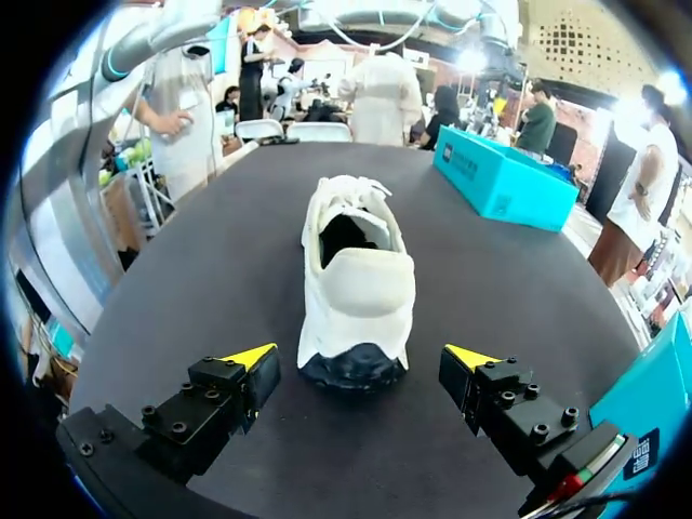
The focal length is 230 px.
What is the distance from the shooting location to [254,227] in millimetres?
325

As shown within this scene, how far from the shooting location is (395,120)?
134.8cm

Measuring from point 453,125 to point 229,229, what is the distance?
1.89 metres

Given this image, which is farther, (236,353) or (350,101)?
(350,101)

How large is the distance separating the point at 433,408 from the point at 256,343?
0.545ft

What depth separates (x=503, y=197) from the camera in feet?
1.27

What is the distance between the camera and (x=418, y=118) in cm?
134.2

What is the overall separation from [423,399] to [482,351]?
0.08 metres

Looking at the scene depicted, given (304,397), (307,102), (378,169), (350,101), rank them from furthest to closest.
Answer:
(307,102), (350,101), (378,169), (304,397)

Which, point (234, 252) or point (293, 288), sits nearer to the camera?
point (293, 288)

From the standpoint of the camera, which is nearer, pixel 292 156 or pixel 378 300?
pixel 378 300

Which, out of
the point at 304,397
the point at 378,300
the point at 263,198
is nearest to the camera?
the point at 378,300

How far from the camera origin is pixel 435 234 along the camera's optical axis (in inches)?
13.84

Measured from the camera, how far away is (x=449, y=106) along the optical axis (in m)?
1.41

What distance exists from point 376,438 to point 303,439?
55 millimetres

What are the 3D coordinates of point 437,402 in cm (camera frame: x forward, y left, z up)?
(16.0, -6.4, -11.5)

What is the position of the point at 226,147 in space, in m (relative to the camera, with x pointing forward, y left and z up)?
(1.949, 1.491, 1.312)

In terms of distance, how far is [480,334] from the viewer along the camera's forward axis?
214 mm

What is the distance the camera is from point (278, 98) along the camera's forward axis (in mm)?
2305

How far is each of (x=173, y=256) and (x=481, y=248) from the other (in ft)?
1.60

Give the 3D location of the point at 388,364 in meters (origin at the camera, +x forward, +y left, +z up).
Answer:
(0.150, -0.019, -0.070)

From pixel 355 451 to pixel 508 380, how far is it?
0.425ft

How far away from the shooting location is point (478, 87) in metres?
3.06
